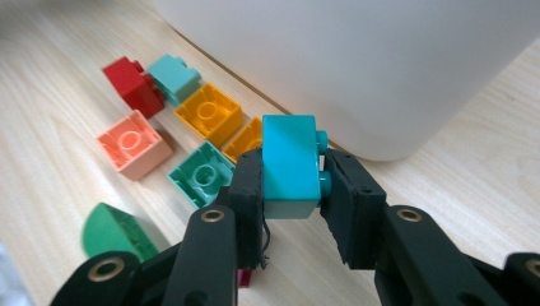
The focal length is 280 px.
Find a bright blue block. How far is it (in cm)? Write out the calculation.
Position in the image: (291, 165)
Opposite edges: (264, 167), (319, 167)
Size in the image = 319 − 264 = 55 px
Actual size ≈ 1.9 cm
Depth = focal length × actual size / size in the image = 280 × 1.9 / 55 = 9.7 cm
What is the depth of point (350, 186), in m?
0.08
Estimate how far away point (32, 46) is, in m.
0.25
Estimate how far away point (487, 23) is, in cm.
7.6
